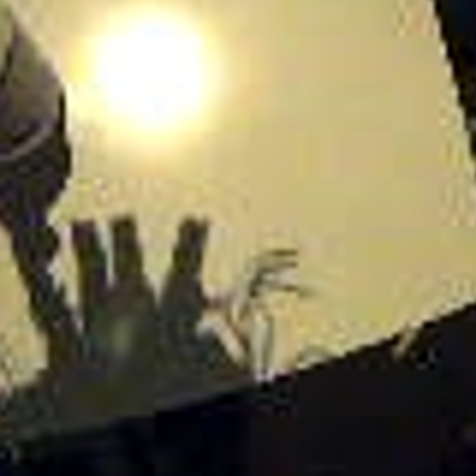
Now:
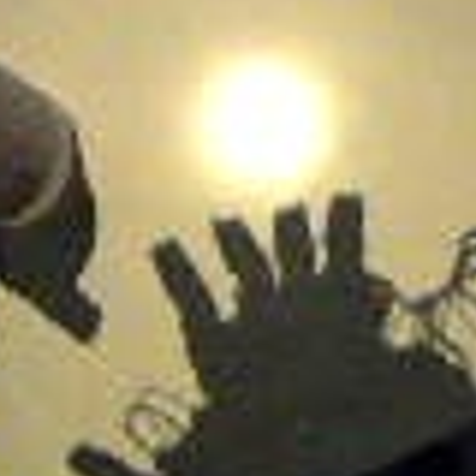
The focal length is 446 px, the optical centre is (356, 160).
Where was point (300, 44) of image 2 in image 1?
[250, 67]
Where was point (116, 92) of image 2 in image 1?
[99, 67]
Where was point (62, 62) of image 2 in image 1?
[56, 29]
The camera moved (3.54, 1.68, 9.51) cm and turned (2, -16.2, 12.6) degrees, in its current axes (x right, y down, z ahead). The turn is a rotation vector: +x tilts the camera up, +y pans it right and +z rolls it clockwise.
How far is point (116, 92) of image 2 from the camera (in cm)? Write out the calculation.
In image 1: (99, 67)
Lens distortion: too large to triangulate
Estimated depth: about 24.3 cm
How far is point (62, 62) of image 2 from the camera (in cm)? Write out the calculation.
In image 1: (56, 29)
Lens distortion: too large to triangulate
Estimated depth: about 24.5 cm
